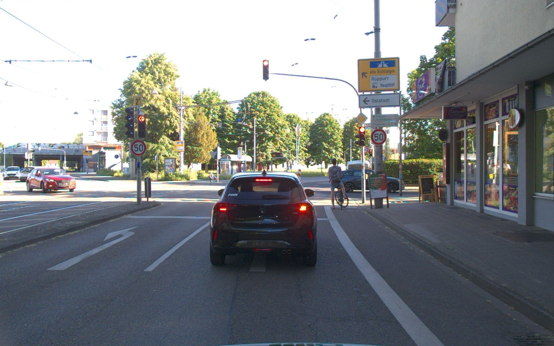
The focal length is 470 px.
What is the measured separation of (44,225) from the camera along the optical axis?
12.0m

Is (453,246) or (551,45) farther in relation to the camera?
(453,246)

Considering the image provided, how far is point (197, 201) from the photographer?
2057 cm

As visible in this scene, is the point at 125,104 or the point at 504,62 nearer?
the point at 504,62

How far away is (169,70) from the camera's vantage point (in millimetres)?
59368

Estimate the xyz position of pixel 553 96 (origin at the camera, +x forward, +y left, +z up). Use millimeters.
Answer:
(9801, -5726, 1476)

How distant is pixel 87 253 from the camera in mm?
8113

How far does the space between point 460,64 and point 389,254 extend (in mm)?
9540

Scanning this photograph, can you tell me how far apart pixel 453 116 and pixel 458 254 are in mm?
7173

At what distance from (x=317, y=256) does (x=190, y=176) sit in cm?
4901

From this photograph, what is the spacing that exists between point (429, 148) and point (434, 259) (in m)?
32.4

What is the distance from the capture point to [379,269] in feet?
23.4

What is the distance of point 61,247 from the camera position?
882cm

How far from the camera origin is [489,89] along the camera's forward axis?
1184 cm

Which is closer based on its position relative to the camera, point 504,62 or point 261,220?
point 261,220

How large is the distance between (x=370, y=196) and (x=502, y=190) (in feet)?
41.9

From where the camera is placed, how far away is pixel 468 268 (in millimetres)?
6876

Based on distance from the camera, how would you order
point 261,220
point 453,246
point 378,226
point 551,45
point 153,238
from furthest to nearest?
point 378,226
point 153,238
point 453,246
point 551,45
point 261,220

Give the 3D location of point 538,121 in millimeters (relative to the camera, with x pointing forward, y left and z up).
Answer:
(10598, -5846, 1051)

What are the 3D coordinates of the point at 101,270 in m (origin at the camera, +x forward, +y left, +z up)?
(6.92, 2.68, -1.42)

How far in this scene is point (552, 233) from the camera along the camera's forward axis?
9451 millimetres

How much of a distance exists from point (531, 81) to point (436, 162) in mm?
26659

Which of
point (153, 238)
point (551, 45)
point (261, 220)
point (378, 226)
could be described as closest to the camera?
point (261, 220)
